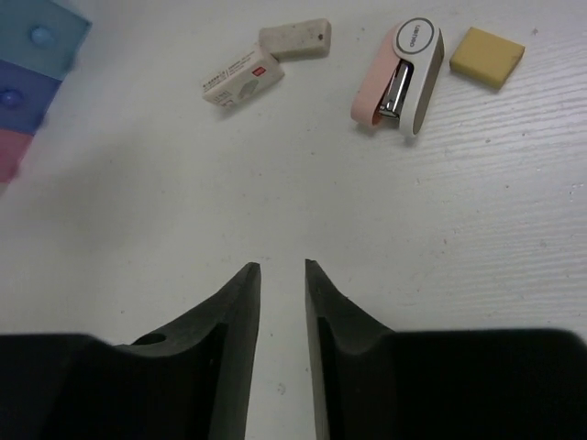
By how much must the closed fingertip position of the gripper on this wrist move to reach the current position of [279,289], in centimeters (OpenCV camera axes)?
(-0.7, 3.0, 11.8)

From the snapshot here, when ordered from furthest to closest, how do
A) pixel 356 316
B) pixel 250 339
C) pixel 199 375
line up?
pixel 250 339 > pixel 356 316 > pixel 199 375

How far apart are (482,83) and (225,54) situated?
0.196 metres

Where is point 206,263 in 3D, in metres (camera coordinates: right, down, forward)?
(-0.073, 0.034, 0.297)

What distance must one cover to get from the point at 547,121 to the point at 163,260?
0.296 metres

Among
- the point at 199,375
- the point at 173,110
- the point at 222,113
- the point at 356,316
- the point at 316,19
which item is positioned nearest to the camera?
the point at 199,375

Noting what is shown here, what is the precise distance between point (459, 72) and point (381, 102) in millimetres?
51

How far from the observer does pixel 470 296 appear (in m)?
0.211

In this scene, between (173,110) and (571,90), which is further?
(173,110)

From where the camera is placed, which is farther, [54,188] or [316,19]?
[54,188]

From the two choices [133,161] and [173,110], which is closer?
[173,110]

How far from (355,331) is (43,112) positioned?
0.465m

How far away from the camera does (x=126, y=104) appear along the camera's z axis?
347 millimetres

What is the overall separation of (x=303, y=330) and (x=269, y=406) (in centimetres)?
6.6

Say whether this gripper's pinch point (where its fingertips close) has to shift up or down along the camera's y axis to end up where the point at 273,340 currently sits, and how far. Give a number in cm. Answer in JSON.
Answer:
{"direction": "down", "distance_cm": 6.8}

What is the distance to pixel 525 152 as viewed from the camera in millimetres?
201

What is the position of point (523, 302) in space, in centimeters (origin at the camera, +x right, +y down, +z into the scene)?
(12.7, 4.5, 19.9)

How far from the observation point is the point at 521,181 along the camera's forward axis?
0.201m

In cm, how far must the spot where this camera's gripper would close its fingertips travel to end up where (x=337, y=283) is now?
10.6

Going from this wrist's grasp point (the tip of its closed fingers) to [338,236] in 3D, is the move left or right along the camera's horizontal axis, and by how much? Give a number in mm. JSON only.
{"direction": "right", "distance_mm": 35}

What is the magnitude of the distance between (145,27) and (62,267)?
25.9 cm

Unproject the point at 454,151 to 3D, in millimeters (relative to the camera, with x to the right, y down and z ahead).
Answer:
(96, -43, 217)

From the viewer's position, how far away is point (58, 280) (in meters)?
0.386

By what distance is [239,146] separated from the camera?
0.940ft

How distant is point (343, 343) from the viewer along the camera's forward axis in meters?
0.067

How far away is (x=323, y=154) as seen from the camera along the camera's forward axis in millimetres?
255

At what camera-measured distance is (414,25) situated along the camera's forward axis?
0.668 ft
